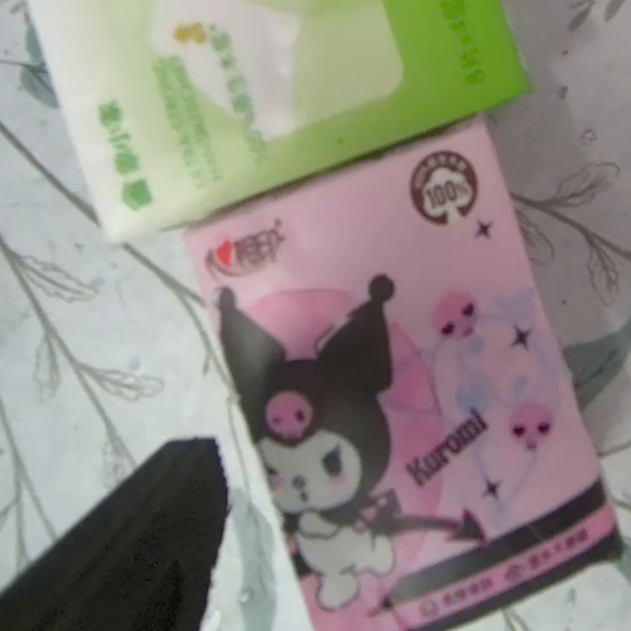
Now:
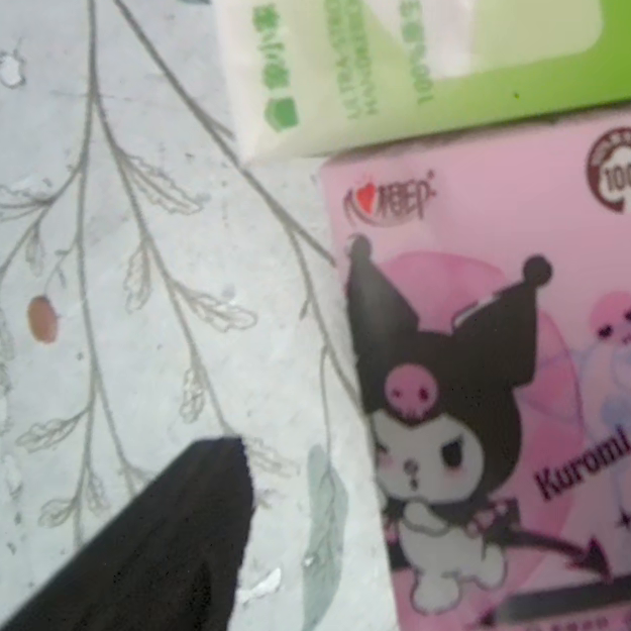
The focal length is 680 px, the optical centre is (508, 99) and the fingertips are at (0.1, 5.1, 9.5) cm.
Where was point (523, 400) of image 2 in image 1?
[387, 403]
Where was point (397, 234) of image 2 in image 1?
[256, 280]
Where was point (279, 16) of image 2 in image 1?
[122, 110]
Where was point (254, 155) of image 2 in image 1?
[121, 236]
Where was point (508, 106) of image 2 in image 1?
[336, 152]
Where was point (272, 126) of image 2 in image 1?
[130, 207]
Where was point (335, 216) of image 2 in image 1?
[201, 275]
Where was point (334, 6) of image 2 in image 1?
[169, 93]
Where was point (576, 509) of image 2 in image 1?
[447, 488]
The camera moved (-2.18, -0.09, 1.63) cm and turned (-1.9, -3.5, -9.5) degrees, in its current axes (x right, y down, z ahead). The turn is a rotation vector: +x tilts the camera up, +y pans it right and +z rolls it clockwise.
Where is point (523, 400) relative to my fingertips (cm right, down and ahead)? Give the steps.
Same point in image 1: (387, 403)
Lens distortion: small
Without the rotation = (387, 403) rotated by (1.9, 3.5, 9.5) degrees = (385, 353)
Parallax in x = 385 - 523 = -138 px
Pixels from centre = 385 - 508 = -123 px
Depth = (focal length * move right - pixels from centre * move ahead) / parallax = (680 * (-2.18) - (-123) * 1.63) / (-138) = (-1482.4 - (-200.49)) / (-138) = -1281.91 / (-138) = 9.3 cm
Right of the camera: about 0.2 cm
Down from the camera: about 3.8 cm
Offset = (right, down, depth) - fingertips = (0.2, 3.8, 9.3) - (0.1, 5.1, 9.5) = (0.1, -1.3, -0.2) cm
Between the fingers? maybe
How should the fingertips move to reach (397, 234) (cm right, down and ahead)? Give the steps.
Same point in image 1: (256, 280)
Lens distortion: small
Without the rotation = (256, 280) rotated by (1.9, 3.5, 9.5) degrees = (280, 213)
Parallax in x = 280 - 397 = -117 px
Pixels from centre = 280 - 508 = -228 px
Depth = (focal length * move right - pixels from centre * move ahead) / parallax = (680 * (-2.18) - (-228) * 1.63) / (-117) = (-1482.4 - (-371.64)) / (-117) = -1110.76 / (-117) = 9.5 cm
Right of the camera = (x - centre x) * depth / focal length = (397 - 508) * 9.5 / 680 = -1.6 cm
Down from the camera = (y - centre y) * depth / focal length = (234 - 99) * 9.5 / 680 = 1.9 cm
Offset = (right, down, depth) - fingertips = (-1.6, 1.9, 9.5) - (0.1, 5.1, 9.5) = (-1.7, -3.2, 0.0) cm
Between the fingers? no
